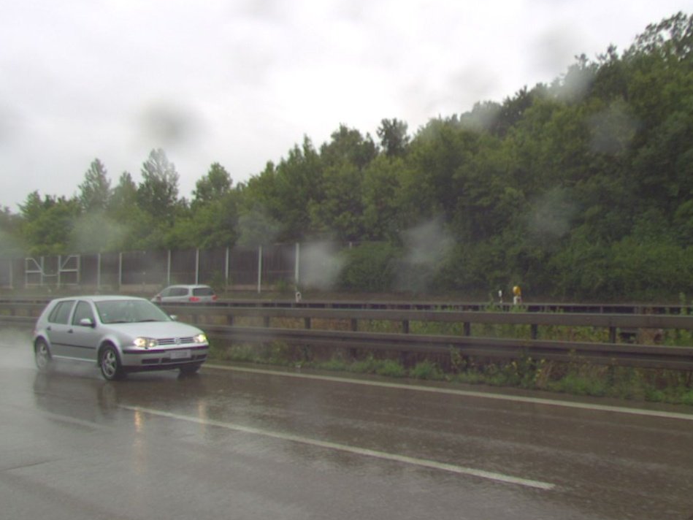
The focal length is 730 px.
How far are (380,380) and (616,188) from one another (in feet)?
97.9

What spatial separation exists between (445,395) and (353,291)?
3566 centimetres

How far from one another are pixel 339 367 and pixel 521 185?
3320cm

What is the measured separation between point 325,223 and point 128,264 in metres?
25.3

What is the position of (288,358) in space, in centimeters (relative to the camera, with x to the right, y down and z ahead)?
(-117, 197, 1494)

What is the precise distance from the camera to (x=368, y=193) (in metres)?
51.0

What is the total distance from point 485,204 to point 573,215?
6349mm

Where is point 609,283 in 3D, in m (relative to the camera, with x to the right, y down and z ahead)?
(13.07, 1.09, 35.55)

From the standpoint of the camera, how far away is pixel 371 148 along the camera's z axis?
195ft

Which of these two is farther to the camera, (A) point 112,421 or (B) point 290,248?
(B) point 290,248

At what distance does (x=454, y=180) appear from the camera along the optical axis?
149 ft

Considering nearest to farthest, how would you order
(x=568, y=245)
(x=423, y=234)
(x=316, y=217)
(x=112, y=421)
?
(x=112, y=421)
(x=568, y=245)
(x=423, y=234)
(x=316, y=217)

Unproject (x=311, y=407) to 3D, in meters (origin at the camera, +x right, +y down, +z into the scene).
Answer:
(-0.69, 2.82, 14.35)

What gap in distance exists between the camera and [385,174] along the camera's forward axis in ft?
168

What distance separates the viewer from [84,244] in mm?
73945

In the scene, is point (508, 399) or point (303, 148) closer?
point (508, 399)

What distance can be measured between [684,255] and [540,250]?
739 cm

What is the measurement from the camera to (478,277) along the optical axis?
4117 cm

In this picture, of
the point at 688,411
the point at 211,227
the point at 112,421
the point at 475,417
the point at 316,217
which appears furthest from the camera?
the point at 211,227

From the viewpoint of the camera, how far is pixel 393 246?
157 feet

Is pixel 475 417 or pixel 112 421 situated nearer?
pixel 475 417

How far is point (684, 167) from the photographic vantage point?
34.6 metres

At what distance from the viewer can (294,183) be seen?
178 ft
